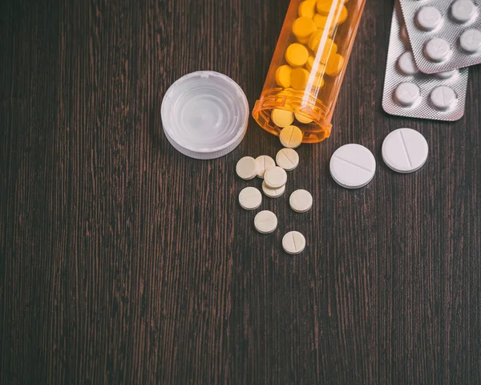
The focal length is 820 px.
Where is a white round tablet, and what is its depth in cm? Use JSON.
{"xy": [353, 166], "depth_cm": 35.2}
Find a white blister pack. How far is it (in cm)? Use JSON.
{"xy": [419, 84], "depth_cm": 35.8}
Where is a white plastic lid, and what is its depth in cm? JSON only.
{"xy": [204, 115], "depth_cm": 36.5}
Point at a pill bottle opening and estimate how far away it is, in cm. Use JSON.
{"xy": [297, 107], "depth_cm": 34.5}
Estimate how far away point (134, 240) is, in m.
0.355
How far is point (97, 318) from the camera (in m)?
0.351
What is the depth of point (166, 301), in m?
0.349
